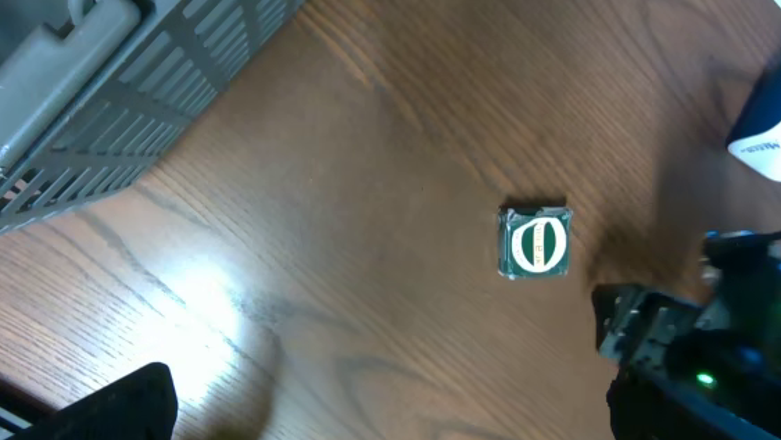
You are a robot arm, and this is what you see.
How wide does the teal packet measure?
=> 64 millimeters wide.
